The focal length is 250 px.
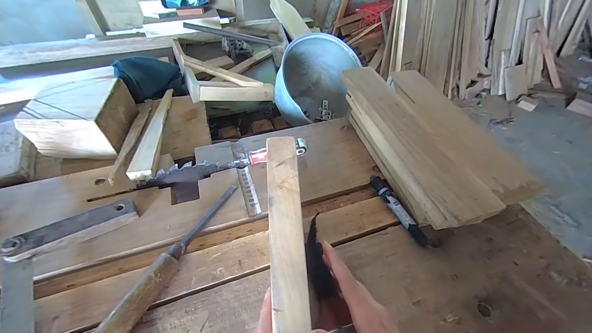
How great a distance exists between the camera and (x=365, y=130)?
51.1cm

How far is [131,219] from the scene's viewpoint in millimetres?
397

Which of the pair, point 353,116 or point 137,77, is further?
point 137,77

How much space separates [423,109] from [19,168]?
78.6 cm

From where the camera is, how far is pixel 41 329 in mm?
302

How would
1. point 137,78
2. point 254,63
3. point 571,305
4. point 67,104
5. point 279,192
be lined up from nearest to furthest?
point 279,192
point 571,305
point 67,104
point 137,78
point 254,63

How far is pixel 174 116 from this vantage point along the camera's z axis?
0.626 metres

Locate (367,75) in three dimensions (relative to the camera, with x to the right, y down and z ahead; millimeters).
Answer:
(151, -192, 534)

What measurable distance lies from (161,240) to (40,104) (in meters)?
0.381

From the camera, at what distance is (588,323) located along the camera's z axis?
1.062 ft

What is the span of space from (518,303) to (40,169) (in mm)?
850

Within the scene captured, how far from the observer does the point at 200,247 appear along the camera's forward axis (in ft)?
1.285

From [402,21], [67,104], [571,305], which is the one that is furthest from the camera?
[402,21]

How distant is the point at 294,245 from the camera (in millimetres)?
250

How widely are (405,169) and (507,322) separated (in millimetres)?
229

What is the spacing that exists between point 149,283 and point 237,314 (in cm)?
11.5

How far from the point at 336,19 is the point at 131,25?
1.999 m

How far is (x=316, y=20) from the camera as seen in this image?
2537 millimetres

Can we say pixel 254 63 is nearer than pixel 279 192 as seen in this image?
No

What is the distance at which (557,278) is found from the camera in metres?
0.352

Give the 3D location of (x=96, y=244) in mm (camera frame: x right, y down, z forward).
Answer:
(-295, 116, 372)

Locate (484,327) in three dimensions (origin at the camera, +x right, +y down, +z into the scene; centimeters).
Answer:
(23.4, 20.0, 31.3)

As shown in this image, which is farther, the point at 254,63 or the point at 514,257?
the point at 254,63
